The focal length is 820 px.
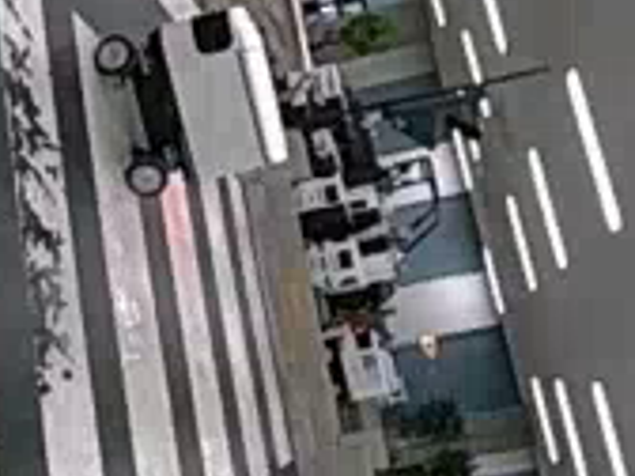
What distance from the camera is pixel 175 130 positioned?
381.1 cm

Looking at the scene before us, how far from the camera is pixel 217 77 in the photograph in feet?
11.988

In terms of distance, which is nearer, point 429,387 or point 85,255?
point 85,255

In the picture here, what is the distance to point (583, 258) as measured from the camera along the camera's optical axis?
25.598ft

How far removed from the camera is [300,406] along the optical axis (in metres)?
6.848

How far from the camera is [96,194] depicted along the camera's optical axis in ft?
10.612

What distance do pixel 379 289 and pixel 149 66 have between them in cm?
735.3

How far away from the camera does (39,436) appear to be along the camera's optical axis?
2329 millimetres

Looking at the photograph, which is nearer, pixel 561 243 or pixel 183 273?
pixel 183 273

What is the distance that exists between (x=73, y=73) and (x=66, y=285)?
0.980 metres

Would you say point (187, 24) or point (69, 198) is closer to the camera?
point (69, 198)

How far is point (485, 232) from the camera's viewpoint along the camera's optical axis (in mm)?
14661

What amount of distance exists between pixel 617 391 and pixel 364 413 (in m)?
3.038

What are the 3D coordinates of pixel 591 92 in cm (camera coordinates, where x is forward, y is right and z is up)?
(627.3, 193.3, 105.9)

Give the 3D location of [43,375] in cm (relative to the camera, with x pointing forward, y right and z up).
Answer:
(244.3, -84.5, -42.7)

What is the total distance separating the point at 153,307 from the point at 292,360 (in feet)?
11.512

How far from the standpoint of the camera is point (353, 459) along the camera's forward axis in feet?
21.914

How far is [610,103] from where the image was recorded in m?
5.871

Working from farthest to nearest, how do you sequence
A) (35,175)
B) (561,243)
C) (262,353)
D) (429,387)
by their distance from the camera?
1. (429,387)
2. (561,243)
3. (262,353)
4. (35,175)

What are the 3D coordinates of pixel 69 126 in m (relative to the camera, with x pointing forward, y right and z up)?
(3.090, -0.970, 0.435)

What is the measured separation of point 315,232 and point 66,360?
6822 millimetres

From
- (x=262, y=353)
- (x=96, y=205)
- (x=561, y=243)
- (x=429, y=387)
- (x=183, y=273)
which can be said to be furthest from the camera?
(x=429, y=387)

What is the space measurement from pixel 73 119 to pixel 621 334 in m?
5.262
